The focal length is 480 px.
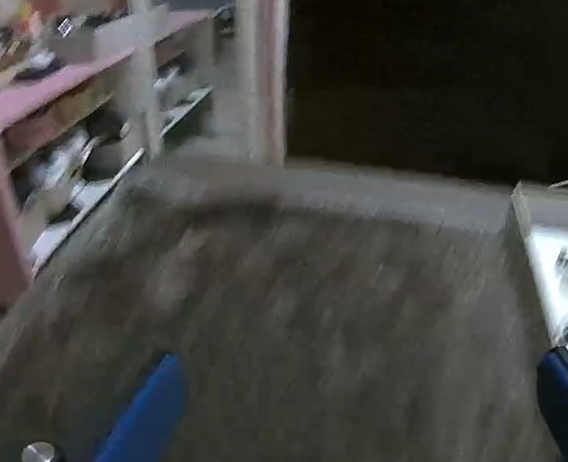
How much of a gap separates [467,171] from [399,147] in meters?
0.302

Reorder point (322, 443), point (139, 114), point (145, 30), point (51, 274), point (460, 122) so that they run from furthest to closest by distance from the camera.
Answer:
point (460, 122) > point (139, 114) > point (145, 30) > point (51, 274) > point (322, 443)

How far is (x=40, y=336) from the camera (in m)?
0.284

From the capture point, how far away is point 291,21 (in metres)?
1.714

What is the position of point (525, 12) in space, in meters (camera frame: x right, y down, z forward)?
(0.858, -0.812, 1.483)

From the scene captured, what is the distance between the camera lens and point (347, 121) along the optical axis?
6.202ft

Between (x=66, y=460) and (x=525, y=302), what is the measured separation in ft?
0.954

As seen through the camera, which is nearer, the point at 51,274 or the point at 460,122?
the point at 51,274

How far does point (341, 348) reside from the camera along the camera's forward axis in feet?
0.927

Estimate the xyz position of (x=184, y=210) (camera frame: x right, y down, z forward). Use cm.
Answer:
(-8.4, -1.7, 40.2)

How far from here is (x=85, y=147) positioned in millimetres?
1455

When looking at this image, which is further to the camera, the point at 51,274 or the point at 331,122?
the point at 331,122

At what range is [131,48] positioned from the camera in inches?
57.48

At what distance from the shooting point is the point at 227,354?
279 millimetres

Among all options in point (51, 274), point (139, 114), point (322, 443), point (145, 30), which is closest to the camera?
point (322, 443)

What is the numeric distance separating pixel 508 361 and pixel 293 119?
175.5 cm

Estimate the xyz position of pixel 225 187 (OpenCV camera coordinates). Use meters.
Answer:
(-0.053, -0.039, 0.428)

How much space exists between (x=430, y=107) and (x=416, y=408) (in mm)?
1713

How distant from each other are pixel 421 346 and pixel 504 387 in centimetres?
5.7

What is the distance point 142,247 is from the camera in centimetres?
36.4

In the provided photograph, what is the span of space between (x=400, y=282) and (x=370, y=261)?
3.0 centimetres

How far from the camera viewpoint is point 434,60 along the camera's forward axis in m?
1.674

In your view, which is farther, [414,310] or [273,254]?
[273,254]
